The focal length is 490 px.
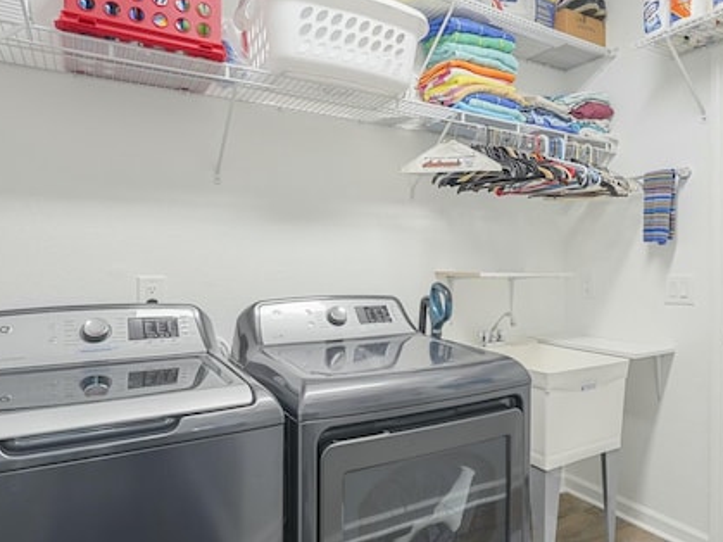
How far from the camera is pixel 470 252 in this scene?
2.39 meters

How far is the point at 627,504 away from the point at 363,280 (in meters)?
1.73

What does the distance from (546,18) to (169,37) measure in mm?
1891

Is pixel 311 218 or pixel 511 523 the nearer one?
pixel 511 523

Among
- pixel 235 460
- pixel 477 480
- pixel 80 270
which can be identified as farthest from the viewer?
pixel 80 270

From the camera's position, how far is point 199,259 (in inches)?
69.7

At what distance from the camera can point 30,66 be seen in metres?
1.55

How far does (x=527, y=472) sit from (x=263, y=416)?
0.81m

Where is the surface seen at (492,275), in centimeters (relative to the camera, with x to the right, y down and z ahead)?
(54, 2, 200)

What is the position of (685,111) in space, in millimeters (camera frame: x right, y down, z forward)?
(1452, -713, 2142)

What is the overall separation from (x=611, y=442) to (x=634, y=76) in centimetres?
174

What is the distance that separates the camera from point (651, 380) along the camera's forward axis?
2.27 m

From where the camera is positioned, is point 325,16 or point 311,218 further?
point 311,218

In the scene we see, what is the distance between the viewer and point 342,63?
147 centimetres

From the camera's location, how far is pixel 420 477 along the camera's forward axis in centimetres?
122

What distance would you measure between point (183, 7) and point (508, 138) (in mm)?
1414

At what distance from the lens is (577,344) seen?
7.55 ft

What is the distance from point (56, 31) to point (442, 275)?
5.19 ft

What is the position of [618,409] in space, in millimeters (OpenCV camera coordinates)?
(1096, 591, 2038)

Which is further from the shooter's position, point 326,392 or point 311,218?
point 311,218

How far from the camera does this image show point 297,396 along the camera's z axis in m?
1.07

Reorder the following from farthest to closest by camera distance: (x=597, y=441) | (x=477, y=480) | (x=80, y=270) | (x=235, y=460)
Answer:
(x=597, y=441) > (x=80, y=270) > (x=477, y=480) > (x=235, y=460)

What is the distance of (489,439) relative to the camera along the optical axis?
1.27m
